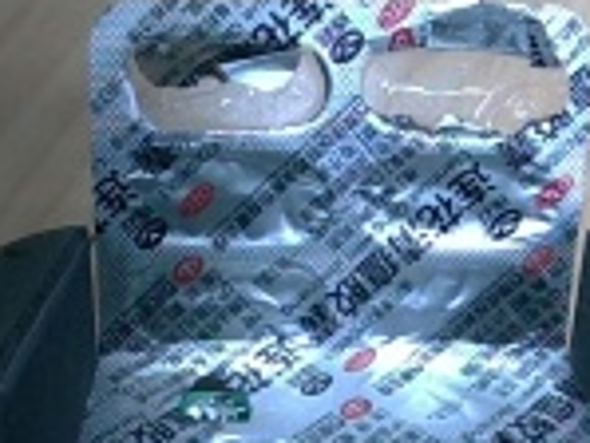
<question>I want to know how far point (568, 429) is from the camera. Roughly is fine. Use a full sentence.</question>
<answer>Point (568, 429) appears at a camera distance of 8 centimetres.</answer>
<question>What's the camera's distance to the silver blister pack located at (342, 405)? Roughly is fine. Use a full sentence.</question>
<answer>As far as I can tell, the silver blister pack located at (342, 405) is 9 centimetres from the camera.</answer>
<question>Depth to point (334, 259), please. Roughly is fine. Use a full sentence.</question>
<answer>Seen from the camera, point (334, 259) lies at a depth of 9 centimetres.</answer>
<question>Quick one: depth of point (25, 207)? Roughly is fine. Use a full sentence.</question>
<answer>Point (25, 207) is at a depth of 13 centimetres.</answer>
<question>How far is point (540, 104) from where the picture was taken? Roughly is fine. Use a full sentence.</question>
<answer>The distance from the camera to point (540, 104) is 9 centimetres.</answer>
